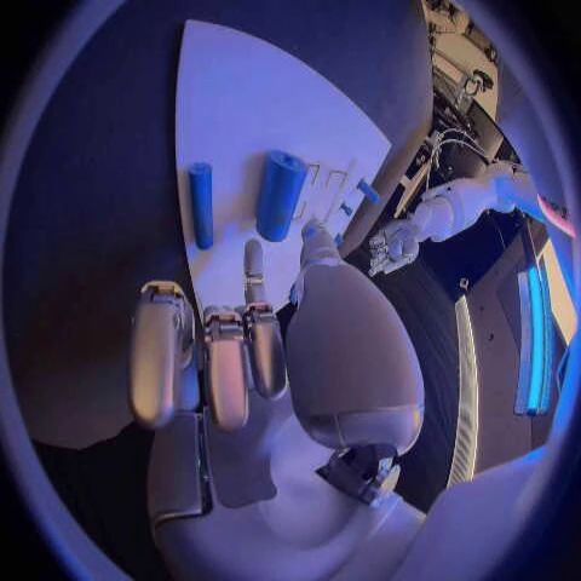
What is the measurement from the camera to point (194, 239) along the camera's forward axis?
118 millimetres

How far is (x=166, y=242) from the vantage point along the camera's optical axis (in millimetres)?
103

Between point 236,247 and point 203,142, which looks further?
point 236,247

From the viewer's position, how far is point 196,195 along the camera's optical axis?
0.280 ft

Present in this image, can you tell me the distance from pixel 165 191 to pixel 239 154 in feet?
0.18

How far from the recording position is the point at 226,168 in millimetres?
101

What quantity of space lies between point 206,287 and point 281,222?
0.10 meters

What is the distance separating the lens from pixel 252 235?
0.553 ft

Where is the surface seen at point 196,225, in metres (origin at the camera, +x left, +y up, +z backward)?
(0.062, 0.035, -0.100)

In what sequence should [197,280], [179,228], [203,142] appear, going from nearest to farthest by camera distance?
1. [203,142]
2. [179,228]
3. [197,280]

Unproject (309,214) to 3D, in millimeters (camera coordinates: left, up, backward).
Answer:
(-28, 75, -194)

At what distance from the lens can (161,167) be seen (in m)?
0.07

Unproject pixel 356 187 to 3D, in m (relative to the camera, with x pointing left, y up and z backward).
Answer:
(-0.124, 0.147, -0.255)

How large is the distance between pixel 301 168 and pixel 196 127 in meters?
0.08

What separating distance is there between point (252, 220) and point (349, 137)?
148mm

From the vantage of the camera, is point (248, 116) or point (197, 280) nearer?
point (248, 116)

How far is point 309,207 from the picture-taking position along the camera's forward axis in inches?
7.32

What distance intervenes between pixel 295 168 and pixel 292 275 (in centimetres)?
23.0

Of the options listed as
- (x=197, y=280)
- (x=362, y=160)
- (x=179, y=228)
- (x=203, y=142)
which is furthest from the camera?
(x=362, y=160)

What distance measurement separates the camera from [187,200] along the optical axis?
94 millimetres

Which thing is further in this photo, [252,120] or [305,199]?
[305,199]

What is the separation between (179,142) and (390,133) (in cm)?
34.9

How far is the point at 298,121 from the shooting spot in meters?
0.11
